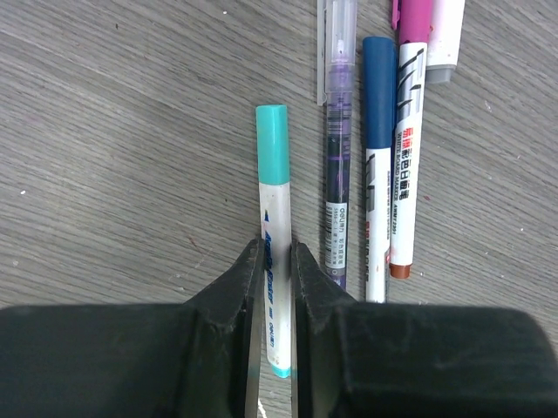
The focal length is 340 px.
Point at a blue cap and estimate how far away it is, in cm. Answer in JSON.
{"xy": [272, 130], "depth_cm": 12.7}
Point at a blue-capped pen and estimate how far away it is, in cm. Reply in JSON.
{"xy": [378, 50], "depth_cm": 12.6}
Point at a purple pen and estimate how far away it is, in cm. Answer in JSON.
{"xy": [337, 76], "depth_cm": 12.9}
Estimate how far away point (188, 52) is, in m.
0.127
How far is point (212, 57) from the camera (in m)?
0.128
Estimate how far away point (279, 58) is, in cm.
13.2
